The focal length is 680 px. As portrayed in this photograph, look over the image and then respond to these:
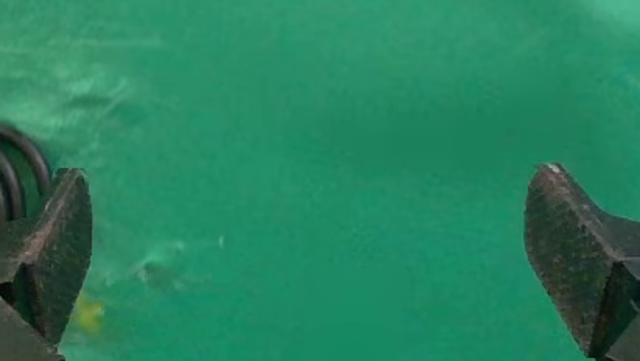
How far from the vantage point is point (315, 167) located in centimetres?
24.8

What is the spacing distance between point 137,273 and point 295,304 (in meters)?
0.06

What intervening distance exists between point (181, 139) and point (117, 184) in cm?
2.9

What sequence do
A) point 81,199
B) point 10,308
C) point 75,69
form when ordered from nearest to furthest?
point 10,308
point 81,199
point 75,69

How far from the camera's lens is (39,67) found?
0.797 ft

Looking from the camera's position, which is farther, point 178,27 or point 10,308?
point 178,27

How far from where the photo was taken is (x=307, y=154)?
0.25 metres

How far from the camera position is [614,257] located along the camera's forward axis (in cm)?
12.3

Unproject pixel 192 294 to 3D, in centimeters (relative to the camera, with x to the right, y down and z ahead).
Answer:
(-4.7, 4.2, 24.7)

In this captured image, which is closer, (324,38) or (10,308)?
(10,308)

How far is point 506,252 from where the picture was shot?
253mm

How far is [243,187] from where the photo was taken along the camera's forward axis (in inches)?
9.74

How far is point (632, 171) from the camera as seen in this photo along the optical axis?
255 mm

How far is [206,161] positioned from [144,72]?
0.04 metres

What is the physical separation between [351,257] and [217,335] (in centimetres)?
5.7

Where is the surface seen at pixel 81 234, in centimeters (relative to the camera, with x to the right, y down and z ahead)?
(-5.2, 1.2, 14.3)

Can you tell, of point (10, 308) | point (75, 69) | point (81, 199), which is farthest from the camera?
point (75, 69)

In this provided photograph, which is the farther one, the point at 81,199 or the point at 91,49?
the point at 91,49

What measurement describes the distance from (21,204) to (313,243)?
0.349ft

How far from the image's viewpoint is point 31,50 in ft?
0.80

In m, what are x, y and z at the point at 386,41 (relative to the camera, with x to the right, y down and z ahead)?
(0.024, -0.051, 0.249)

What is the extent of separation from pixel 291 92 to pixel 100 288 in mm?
101

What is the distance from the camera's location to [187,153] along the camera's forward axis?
9.69 inches
